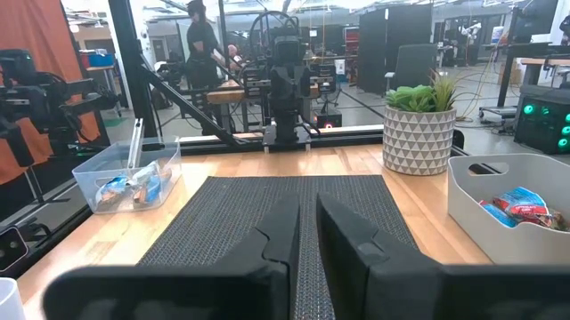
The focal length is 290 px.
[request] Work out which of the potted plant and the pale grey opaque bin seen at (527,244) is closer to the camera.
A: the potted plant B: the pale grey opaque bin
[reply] B
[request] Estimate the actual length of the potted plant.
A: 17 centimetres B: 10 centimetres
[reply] A
